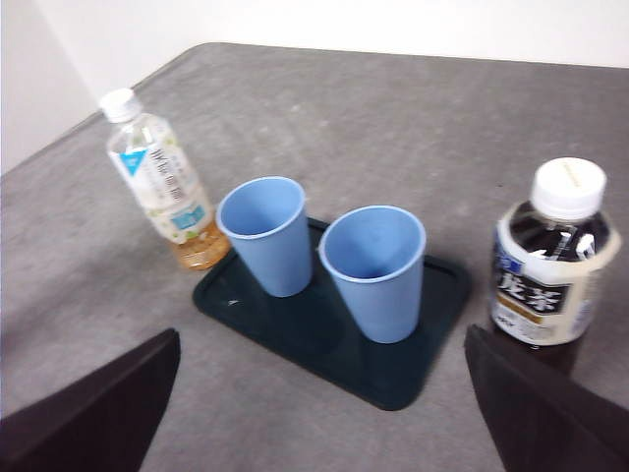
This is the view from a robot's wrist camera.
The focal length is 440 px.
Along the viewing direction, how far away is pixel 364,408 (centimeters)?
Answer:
Pixel 364,408 sits about 36.8 cm away.
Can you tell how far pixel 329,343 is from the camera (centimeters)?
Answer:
Its depth is about 41.0 cm.
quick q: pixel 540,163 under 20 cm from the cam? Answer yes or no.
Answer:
no
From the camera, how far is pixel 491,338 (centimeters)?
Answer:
Around 11.1 cm.
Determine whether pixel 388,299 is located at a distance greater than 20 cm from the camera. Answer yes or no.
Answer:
yes
